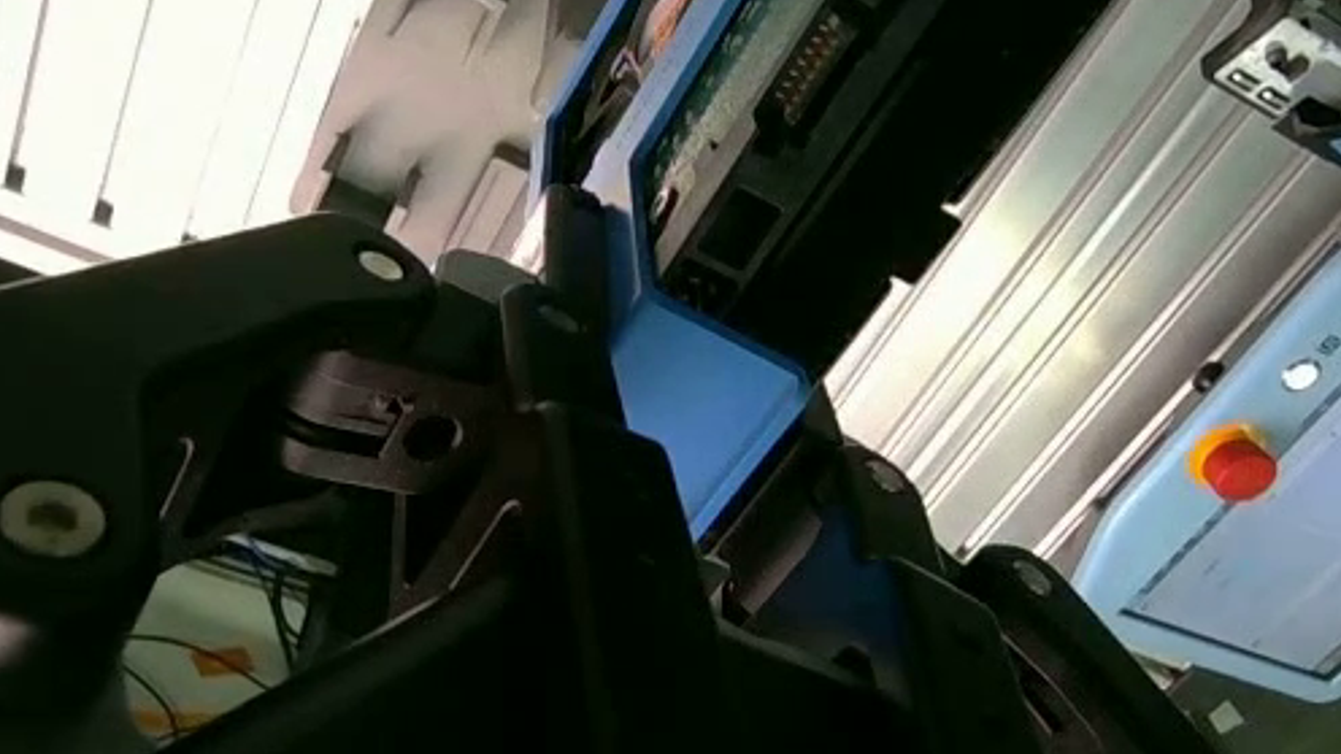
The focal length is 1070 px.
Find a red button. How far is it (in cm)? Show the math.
Location: (1242, 468)
Endpoints: (1215, 447), (1261, 493)
Apparent size = √((1261 - 1215)² + (493 - 447)²) = 65 px
Actual size ≈ 2.9 cm
Depth = focal length · actual size / apparent size = 1070 · 2.9 / 65 = 47.7 cm
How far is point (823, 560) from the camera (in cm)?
12.1
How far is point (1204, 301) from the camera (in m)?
0.512
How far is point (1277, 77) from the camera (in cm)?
32.4
